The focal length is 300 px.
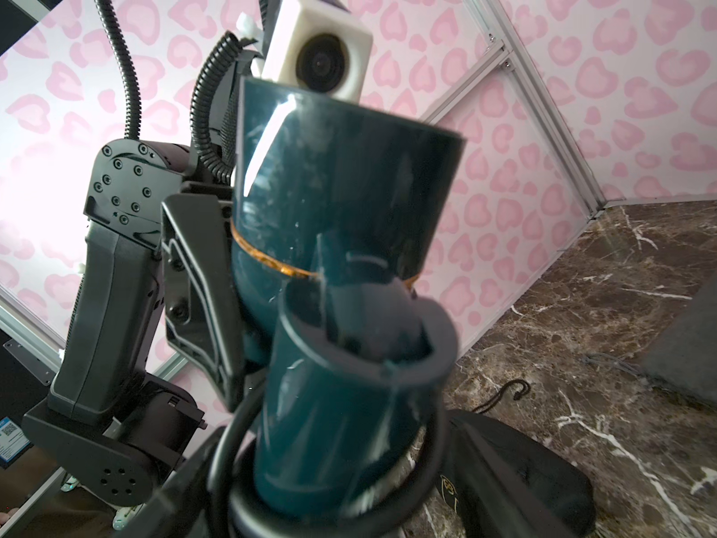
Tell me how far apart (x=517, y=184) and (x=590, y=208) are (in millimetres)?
190

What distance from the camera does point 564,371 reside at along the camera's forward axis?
0.48 metres

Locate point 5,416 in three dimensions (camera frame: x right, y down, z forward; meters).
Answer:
(-0.695, 0.270, 0.547)

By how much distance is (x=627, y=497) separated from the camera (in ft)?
1.11

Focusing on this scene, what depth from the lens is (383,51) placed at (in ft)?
1.99

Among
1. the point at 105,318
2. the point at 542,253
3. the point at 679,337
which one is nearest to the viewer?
the point at 105,318

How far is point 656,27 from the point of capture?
1.554 ft

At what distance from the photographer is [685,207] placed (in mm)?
557

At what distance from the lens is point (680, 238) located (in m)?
0.52

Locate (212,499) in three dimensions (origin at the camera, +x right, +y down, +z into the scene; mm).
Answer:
(-35, 51, 69)

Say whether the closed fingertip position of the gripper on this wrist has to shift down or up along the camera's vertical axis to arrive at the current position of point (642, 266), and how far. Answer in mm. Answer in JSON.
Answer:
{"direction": "up", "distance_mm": 55}

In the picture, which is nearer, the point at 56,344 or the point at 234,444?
the point at 234,444

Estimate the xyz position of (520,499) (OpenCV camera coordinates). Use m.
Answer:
(0.034, 0.046, 0.066)

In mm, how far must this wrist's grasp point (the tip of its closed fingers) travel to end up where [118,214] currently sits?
216

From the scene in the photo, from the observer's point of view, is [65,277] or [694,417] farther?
[65,277]

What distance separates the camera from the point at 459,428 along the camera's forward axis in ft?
0.30

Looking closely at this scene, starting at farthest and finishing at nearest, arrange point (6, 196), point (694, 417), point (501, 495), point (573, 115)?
point (573, 115)
point (6, 196)
point (694, 417)
point (501, 495)

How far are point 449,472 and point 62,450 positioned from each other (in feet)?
1.10

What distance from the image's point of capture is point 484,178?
2.280ft

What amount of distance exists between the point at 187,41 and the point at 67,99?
0.741ft

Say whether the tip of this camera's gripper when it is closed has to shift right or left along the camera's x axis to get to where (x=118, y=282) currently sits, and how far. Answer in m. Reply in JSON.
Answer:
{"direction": "left", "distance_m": 0.184}

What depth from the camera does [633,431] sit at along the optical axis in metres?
0.38

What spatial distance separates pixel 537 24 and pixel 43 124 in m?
0.91

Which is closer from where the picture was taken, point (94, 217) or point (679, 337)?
point (94, 217)

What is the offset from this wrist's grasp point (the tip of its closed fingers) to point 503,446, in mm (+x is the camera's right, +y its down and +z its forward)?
(175, 144, 272)

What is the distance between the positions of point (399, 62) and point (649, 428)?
26.06 inches

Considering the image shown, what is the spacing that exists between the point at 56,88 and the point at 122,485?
60.3 cm
